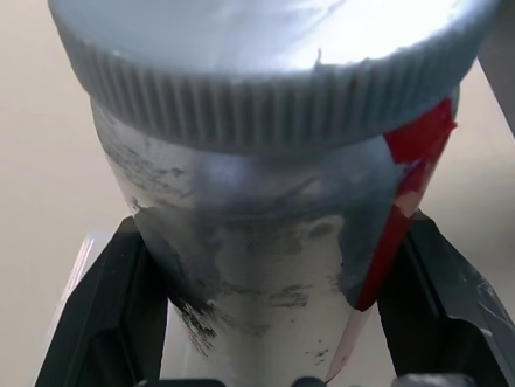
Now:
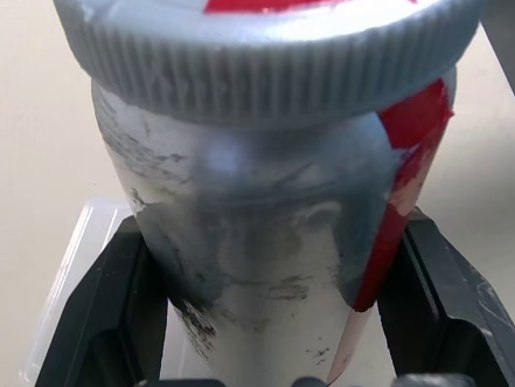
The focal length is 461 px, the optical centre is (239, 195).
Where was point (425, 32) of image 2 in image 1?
moved
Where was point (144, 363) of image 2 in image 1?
on the gripper
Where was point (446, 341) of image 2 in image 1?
on the gripper
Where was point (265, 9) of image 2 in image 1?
moved
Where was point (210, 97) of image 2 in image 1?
moved
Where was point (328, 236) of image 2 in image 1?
moved
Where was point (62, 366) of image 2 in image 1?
on the gripper
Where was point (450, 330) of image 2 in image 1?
on the gripper
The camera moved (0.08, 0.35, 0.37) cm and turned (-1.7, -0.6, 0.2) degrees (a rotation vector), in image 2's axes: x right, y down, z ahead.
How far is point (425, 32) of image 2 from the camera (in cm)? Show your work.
Match in image 1: it moved, so can't triangulate
Estimated depth ~ 5.6 cm
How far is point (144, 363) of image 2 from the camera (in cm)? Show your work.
Match in image 1: it moves with the camera, so can't triangulate
Estimated depth ~ 9.9 cm
